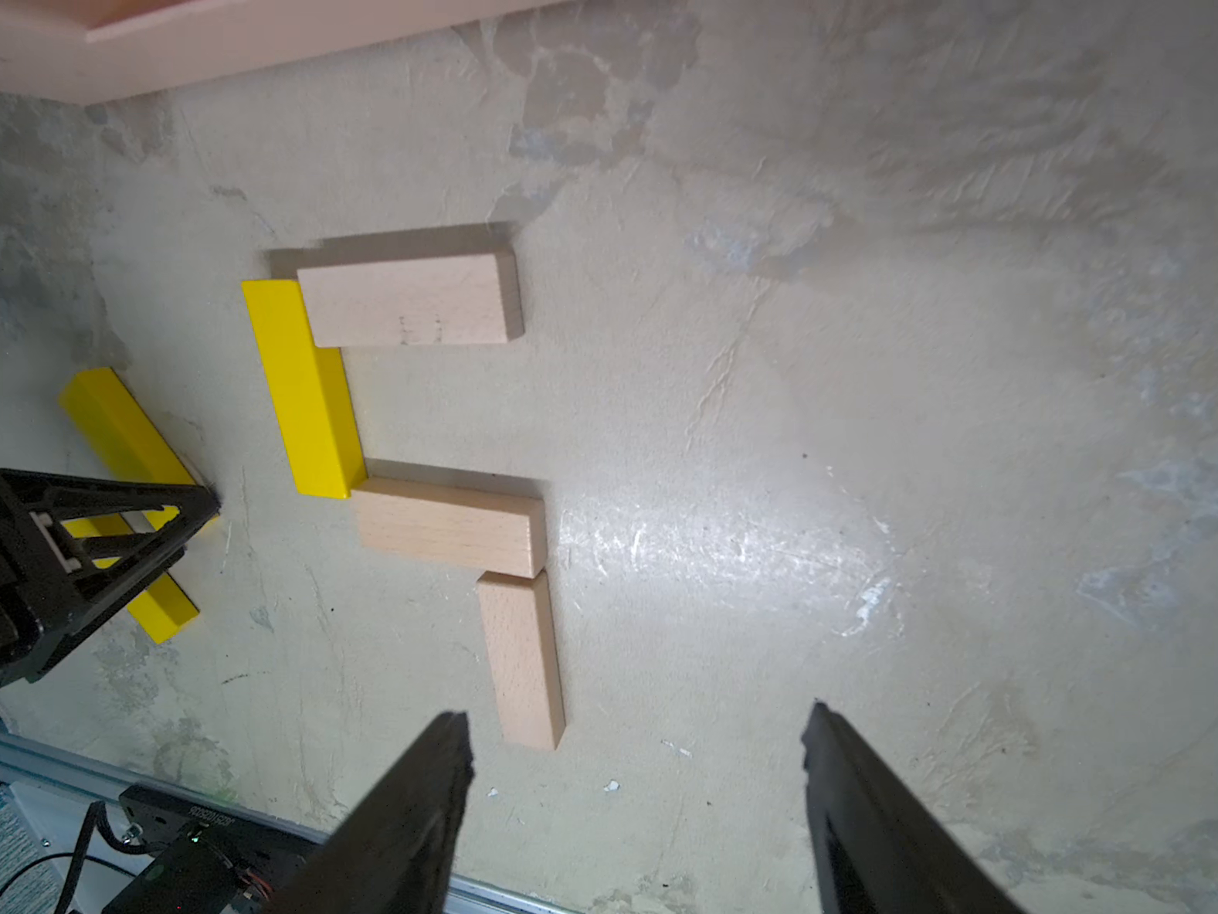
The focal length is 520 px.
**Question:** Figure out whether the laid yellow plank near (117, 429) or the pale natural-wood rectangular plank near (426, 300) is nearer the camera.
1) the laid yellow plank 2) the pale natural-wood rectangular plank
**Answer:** 2) the pale natural-wood rectangular plank

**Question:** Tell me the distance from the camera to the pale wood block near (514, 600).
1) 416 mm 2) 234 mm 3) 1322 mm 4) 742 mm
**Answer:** 2) 234 mm

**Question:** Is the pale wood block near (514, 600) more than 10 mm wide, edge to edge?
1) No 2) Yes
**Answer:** 2) Yes

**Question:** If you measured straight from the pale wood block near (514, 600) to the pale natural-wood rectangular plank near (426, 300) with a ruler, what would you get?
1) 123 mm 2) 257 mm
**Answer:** 1) 123 mm

